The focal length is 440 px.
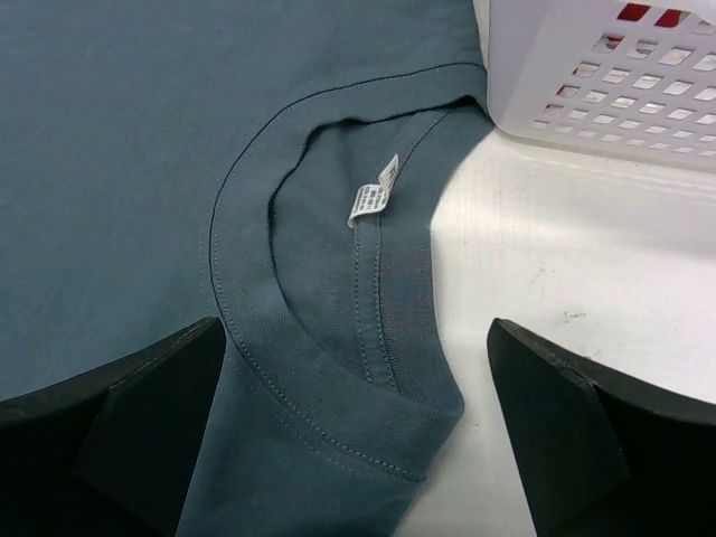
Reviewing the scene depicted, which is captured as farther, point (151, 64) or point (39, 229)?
point (151, 64)

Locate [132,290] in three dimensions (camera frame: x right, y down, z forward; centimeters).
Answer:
(-8.9, 1.0, 17.7)

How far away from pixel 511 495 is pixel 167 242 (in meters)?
0.164

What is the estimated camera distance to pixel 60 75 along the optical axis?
221 mm

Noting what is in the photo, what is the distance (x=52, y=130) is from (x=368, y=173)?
15.2cm

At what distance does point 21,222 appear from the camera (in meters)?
0.188

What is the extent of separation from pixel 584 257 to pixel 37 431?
0.633 feet

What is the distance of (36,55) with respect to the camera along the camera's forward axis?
225 millimetres

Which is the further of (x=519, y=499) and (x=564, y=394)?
(x=519, y=499)

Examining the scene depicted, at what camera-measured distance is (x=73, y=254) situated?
0.183 m

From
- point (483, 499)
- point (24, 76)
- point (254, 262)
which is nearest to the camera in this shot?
point (483, 499)

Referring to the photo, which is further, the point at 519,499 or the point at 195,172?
the point at 195,172

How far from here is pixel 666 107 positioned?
0.155 meters

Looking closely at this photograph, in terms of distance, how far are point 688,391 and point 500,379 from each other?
9.0cm

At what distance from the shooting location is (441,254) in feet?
0.613

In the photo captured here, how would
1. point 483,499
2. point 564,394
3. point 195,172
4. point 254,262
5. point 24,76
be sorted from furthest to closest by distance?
point 24,76
point 195,172
point 254,262
point 483,499
point 564,394

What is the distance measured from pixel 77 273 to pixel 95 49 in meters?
0.128

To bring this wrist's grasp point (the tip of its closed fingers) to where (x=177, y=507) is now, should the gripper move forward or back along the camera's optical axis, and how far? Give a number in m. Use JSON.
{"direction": "back", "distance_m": 0.037}

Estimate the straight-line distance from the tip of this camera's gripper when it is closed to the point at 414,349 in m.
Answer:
0.030

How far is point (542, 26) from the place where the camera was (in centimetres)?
13.3

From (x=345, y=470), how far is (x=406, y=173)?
0.125 meters

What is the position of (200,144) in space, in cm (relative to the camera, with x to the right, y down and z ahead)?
(-7.1, -5.7, 20.5)

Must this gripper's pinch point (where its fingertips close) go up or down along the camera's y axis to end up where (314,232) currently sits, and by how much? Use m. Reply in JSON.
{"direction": "up", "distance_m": 0.035}

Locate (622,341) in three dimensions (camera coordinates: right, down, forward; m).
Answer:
(0.107, 0.030, 0.174)

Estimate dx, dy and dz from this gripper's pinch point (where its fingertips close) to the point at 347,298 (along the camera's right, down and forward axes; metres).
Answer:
(-0.003, -0.009, 0.022)

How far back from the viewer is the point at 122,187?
0.643 feet

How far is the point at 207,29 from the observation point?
0.235 meters
